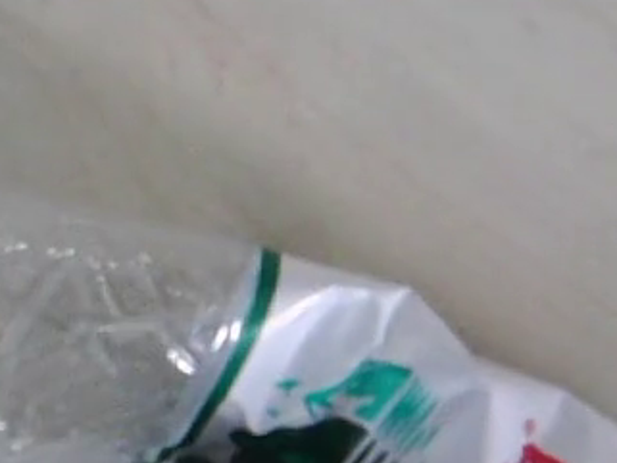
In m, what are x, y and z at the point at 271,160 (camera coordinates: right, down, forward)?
(-0.004, -0.008, 0.107)

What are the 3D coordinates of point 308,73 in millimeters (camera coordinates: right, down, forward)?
(0, -17, 104)

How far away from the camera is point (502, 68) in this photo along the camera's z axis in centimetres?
10.1

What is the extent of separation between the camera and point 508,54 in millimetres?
101

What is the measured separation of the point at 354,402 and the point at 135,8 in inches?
1.97

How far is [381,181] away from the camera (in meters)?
0.106

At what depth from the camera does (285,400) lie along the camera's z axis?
0.107m

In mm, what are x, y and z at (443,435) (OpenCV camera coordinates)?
(15, 23, 106)

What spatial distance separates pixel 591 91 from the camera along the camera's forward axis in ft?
0.331

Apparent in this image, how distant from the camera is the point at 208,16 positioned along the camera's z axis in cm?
10.3

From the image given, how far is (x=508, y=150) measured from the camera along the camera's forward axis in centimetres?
10.3

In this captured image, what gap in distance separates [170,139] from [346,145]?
2.0 cm

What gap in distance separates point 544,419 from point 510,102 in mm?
35

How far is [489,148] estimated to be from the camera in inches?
4.08

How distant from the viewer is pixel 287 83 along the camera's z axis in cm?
10.4

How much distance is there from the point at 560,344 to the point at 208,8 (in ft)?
0.177
